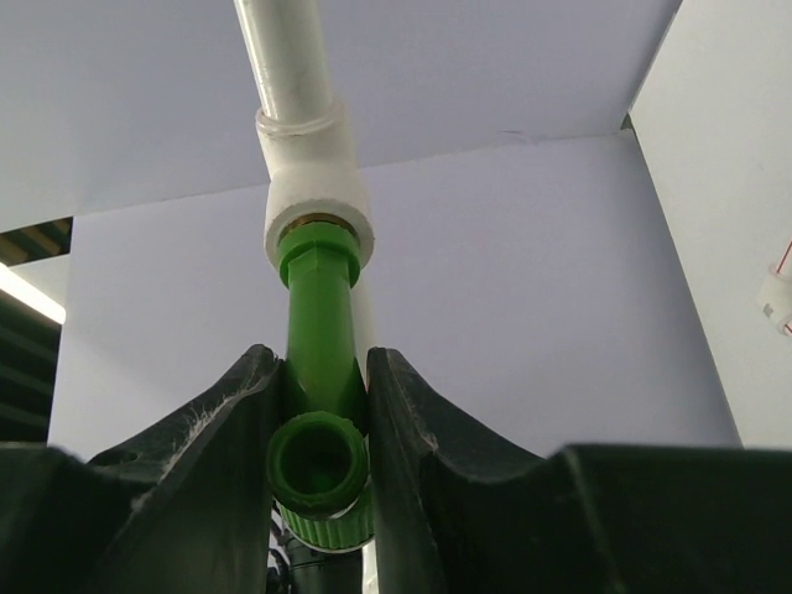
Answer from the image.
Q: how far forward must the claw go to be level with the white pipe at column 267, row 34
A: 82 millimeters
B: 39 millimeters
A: A
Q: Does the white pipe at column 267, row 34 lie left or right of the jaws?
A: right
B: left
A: B
